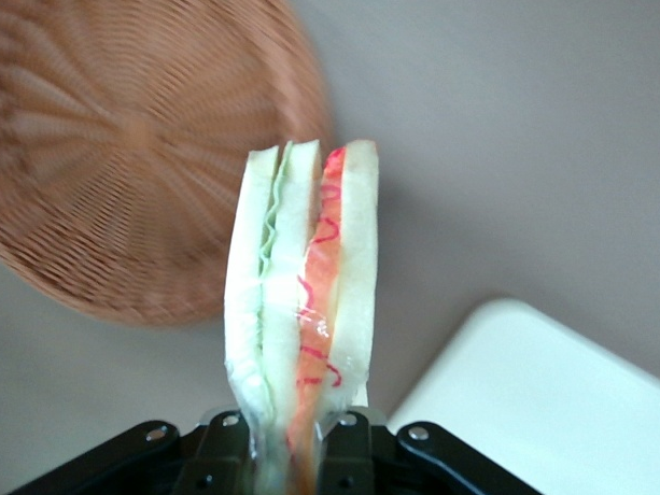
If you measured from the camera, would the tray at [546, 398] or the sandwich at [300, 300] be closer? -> the sandwich
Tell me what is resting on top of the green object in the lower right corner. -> The object there is white, with nothing on it.
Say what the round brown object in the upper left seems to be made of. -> Woven wicker or rattan
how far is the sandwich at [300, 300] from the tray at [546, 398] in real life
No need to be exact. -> approx. 35 cm
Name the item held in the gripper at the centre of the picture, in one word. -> Sandwich
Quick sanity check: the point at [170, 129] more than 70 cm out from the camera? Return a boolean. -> false
